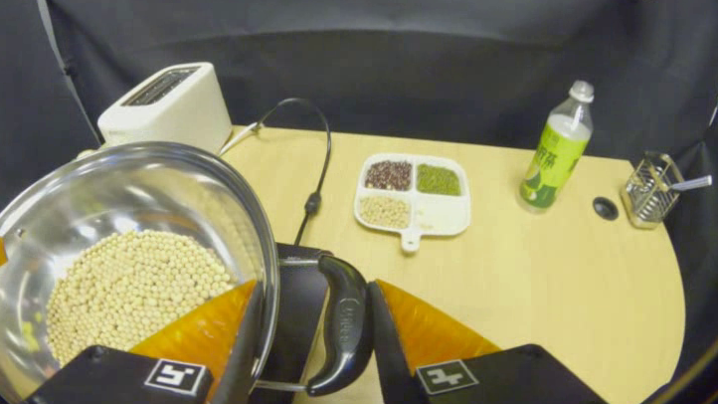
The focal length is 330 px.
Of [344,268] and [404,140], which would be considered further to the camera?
[404,140]

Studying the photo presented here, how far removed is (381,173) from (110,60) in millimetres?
686

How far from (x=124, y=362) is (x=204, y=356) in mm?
27

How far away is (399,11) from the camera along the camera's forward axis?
482 millimetres

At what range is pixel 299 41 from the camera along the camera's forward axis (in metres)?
0.540

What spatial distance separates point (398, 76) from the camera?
57.8cm

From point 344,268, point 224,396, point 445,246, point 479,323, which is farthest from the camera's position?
point 445,246

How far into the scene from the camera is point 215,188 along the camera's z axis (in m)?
0.190

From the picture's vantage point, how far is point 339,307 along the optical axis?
0.419ft

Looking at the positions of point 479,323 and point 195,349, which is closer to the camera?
point 195,349

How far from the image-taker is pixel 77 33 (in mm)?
425

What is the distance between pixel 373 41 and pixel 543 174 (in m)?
0.401

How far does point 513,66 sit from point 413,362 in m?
0.628

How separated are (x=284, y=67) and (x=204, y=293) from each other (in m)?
0.557

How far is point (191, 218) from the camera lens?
209 mm

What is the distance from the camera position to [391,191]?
449 mm

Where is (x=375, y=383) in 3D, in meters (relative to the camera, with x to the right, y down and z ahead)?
(0.024, 0.206, 0.272)

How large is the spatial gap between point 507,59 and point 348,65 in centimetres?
32.0

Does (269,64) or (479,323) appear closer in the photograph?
(479,323)

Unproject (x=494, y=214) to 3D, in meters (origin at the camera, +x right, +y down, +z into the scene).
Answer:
(0.198, 0.025, 0.437)

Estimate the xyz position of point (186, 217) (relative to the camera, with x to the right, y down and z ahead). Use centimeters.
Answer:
(-12.5, 1.6, 21.0)

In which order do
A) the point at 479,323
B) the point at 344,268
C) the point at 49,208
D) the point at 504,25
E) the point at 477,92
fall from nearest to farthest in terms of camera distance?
the point at 344,268
the point at 49,208
the point at 479,323
the point at 504,25
the point at 477,92

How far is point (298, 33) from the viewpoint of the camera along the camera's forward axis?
0.528 meters
